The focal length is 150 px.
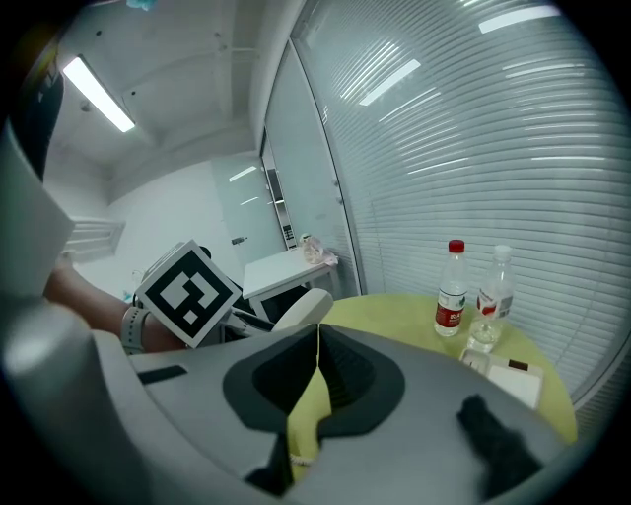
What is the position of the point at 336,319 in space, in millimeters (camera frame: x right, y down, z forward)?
(60, 217, 454)

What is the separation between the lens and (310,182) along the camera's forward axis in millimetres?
966

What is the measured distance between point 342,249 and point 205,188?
251.5 centimetres

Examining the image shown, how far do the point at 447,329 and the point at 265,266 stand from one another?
115.9 centimetres

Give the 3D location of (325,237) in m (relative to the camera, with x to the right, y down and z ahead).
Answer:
(0.054, -0.100, 1.021)

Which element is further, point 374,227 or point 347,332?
point 374,227

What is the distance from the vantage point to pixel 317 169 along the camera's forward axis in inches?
32.30

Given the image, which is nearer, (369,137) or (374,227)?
(369,137)

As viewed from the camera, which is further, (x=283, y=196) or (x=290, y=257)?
(x=283, y=196)

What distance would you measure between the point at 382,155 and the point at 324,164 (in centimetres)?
36.5

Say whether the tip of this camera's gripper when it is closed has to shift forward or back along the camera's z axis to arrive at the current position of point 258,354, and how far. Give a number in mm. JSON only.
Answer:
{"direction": "back", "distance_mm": 49}

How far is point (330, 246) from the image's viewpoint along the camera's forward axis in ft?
3.28

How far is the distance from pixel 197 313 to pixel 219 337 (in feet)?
0.11

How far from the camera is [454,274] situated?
0.760 feet

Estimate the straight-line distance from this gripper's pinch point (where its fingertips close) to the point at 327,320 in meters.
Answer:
0.40

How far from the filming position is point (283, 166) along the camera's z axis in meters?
1.32

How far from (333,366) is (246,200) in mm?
2675

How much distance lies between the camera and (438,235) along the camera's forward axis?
390 mm

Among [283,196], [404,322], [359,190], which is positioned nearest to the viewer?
[404,322]

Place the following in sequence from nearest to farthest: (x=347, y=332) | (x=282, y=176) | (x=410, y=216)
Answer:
(x=347, y=332) → (x=410, y=216) → (x=282, y=176)

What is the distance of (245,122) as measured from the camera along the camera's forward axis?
2151mm

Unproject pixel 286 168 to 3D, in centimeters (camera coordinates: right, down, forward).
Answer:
(-29.5, -78.2, 127.3)

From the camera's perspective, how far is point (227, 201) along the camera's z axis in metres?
2.17

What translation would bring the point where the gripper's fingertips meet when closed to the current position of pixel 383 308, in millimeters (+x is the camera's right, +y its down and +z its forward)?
(216, 129, 335)

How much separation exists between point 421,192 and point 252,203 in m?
2.48

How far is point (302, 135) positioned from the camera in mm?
835

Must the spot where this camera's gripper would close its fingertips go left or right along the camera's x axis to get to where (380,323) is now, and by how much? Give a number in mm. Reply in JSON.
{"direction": "right", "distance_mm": 185}
